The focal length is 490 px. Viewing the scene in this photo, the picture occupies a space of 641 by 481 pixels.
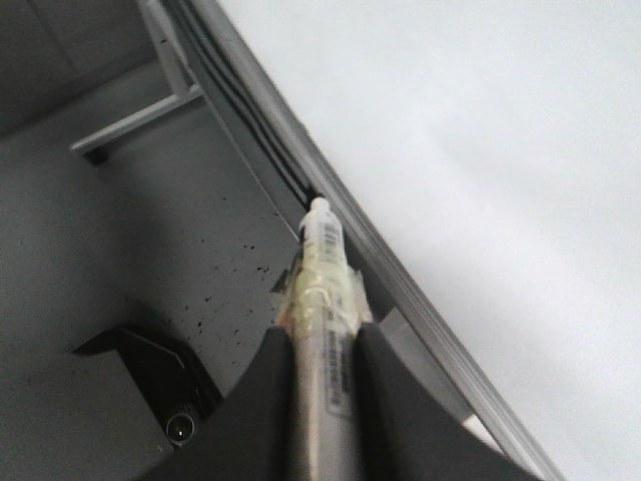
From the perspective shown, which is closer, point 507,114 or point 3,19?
point 507,114

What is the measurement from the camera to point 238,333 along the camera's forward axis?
1120mm

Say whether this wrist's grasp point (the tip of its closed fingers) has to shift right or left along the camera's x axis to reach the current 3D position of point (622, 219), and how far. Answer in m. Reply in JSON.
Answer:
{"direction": "right", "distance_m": 0.129}

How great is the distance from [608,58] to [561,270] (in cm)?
9.6

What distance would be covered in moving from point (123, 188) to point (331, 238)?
122.3cm

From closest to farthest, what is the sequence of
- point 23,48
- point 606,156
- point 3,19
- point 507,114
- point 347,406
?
point 347,406
point 606,156
point 507,114
point 3,19
point 23,48

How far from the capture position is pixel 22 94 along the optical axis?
122.2 cm

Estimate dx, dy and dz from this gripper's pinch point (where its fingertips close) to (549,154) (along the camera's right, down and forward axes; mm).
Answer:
(104, -67, 112)

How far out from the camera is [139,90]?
4.414ft

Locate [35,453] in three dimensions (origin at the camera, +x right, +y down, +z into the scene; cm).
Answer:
(-33.4, 25.8, 57.1)

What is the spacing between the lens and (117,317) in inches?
44.86

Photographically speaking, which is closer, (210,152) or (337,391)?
(337,391)

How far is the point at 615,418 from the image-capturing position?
0.778ft

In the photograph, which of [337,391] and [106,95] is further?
[106,95]

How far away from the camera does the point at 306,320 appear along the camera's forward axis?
11.3 centimetres

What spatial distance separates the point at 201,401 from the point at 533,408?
31.43 inches

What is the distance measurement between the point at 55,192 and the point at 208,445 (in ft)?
4.444

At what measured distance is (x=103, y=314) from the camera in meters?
1.142

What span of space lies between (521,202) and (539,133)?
0.034m

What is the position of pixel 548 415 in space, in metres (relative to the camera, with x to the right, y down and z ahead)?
(0.117, 0.097, 0.259)

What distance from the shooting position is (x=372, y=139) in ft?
0.959

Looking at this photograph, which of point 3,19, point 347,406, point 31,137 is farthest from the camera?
point 31,137

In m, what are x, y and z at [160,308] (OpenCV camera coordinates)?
(-0.382, 0.182, 1.150)

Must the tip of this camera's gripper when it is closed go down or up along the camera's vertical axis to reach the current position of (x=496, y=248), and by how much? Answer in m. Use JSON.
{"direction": "up", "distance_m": 0.023}

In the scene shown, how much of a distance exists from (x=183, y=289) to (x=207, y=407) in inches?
12.32

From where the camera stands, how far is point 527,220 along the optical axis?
0.797 feet

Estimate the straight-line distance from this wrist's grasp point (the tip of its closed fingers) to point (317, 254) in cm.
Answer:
3.2
